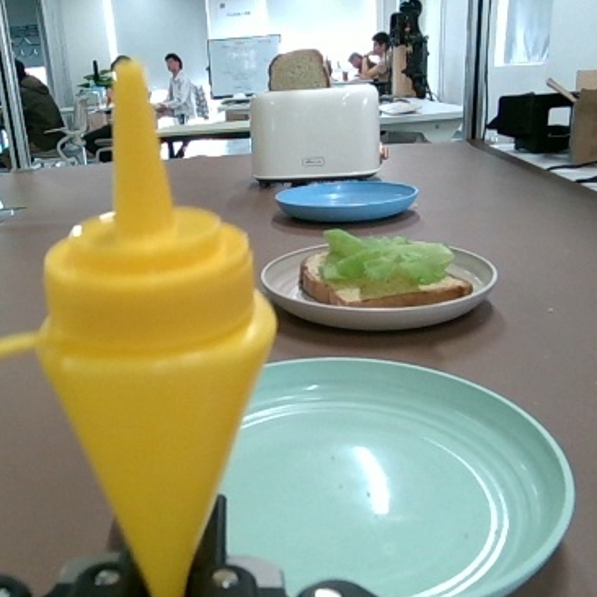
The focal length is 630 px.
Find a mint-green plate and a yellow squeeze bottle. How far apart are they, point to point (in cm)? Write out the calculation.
Mint-green plate: pixel (392, 478), depth ≈ 30.2 cm
Yellow squeeze bottle: pixel (155, 336), depth ≈ 9.3 cm
Gap in the image plane ≈ 12.0 cm
Depth gap = 30.2 - 9.3 = 20.9 cm
Total distance = √(gap in the image plane² + depth gap²) = √(12.0² + 20.9²) = 24.1 cm
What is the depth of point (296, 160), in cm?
107.6
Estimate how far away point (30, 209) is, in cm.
106.7
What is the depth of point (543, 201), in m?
0.86
